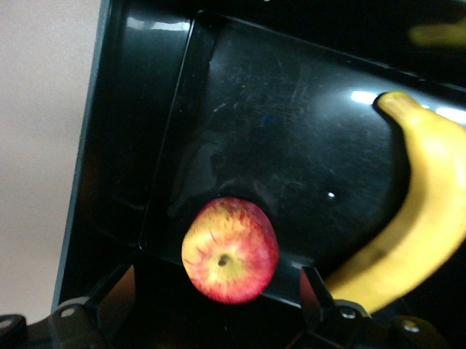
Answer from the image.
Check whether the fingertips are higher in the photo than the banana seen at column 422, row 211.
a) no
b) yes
a
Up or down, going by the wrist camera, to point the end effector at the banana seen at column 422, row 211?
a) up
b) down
a
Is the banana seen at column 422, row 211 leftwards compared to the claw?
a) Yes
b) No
b
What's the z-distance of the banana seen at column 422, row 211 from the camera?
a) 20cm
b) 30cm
a
